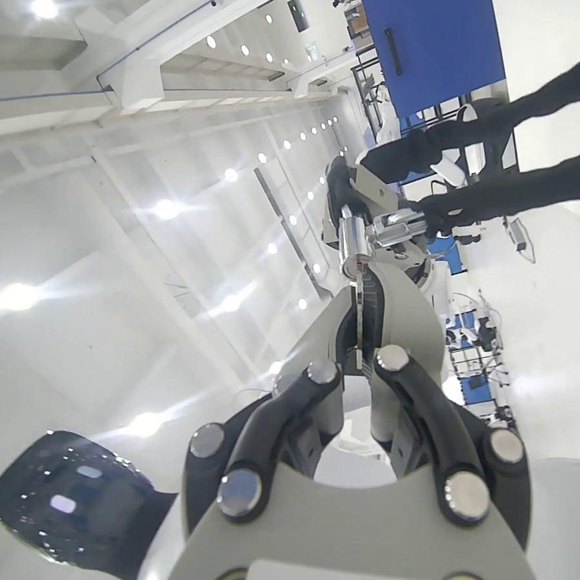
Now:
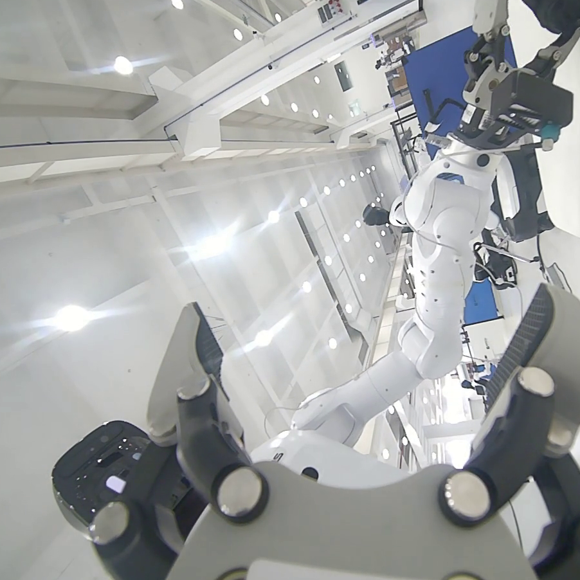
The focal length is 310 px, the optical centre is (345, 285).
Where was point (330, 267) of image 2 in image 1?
[295, 227]
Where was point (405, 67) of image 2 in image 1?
[364, 3]
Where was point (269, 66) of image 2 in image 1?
[213, 2]
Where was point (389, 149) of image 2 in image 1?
[352, 98]
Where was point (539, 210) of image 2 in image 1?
[506, 165]
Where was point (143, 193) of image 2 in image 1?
[81, 154]
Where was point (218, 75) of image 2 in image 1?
[155, 13]
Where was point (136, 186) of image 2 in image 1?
[72, 146]
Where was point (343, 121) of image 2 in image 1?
[300, 66]
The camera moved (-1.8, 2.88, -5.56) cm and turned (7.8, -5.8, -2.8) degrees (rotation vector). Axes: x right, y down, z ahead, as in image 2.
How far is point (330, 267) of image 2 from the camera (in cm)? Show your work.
Match in image 1: (295, 227)
Lens distortion: small
With the camera's turn undone = (295, 227) rotated by (-7.8, 5.8, 2.8) degrees = (329, 269)
Shift in y = 269 - 267 = 2 px, too small to triangulate
Estimated depth ~ 664.4 cm
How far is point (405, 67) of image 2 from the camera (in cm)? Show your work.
Match in image 1: (364, 3)
Lens distortion: too large to triangulate
Estimated depth ~ 106.6 cm
